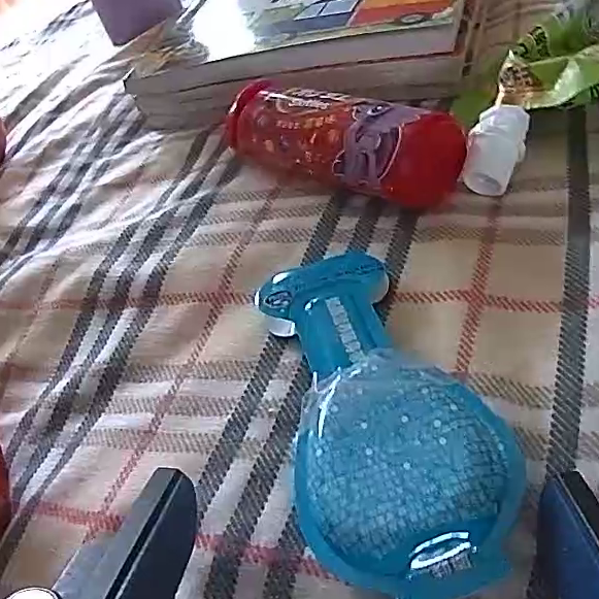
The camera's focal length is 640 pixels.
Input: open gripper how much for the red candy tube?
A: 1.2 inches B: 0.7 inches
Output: A
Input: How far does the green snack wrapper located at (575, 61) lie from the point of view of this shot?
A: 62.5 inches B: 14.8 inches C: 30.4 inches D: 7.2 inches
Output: D
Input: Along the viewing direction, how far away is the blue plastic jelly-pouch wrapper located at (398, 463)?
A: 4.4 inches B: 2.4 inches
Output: A
